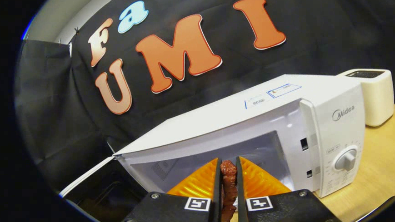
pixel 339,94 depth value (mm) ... 96
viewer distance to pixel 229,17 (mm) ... 464
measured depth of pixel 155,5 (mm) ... 519
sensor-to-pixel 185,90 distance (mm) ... 598
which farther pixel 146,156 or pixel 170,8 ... pixel 170,8
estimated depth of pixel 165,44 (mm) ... 557
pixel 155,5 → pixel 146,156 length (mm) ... 741
